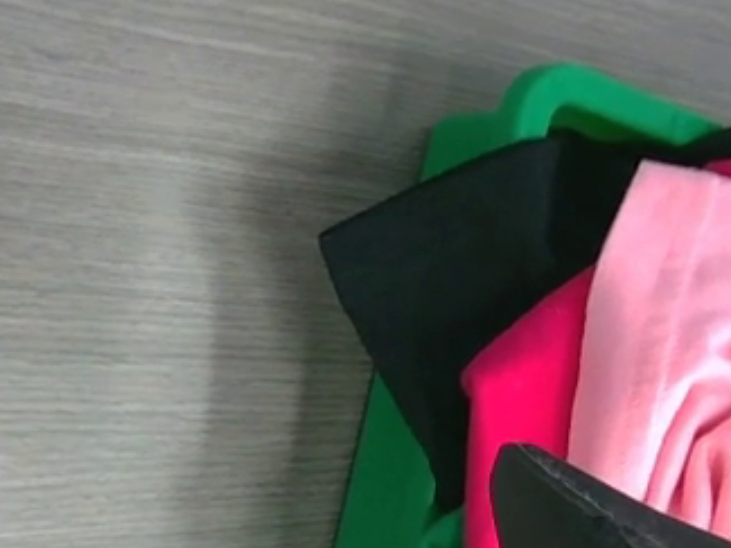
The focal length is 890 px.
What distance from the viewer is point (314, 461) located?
12.30 inches

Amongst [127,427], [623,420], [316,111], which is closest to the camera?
[623,420]

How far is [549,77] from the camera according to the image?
0.870ft

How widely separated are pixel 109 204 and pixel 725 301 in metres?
0.172

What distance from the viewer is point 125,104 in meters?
0.257

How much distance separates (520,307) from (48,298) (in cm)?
13.6

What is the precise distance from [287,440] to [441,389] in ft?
0.250

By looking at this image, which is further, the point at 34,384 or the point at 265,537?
the point at 265,537

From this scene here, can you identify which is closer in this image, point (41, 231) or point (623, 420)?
point (623, 420)

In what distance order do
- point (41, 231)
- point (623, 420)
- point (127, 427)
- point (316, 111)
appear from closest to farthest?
1. point (623, 420)
2. point (41, 231)
3. point (127, 427)
4. point (316, 111)

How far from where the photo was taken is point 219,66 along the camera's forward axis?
10.71 inches

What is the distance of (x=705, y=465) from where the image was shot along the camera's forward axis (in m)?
0.226

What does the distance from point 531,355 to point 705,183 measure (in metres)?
0.070

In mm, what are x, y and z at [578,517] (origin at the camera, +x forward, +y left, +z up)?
(113, -27, -31)

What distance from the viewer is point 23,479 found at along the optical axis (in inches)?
9.99

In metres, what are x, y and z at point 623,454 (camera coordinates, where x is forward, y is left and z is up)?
(0.224, -0.063, -0.045)

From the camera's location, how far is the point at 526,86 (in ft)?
0.866

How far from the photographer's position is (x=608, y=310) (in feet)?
0.775

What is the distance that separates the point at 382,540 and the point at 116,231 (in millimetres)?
131

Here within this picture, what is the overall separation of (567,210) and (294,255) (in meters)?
0.088

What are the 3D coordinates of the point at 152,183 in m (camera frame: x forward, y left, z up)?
(0.265, 0.064, 0.027)

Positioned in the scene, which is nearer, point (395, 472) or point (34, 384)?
point (34, 384)

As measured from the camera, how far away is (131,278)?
0.869 ft
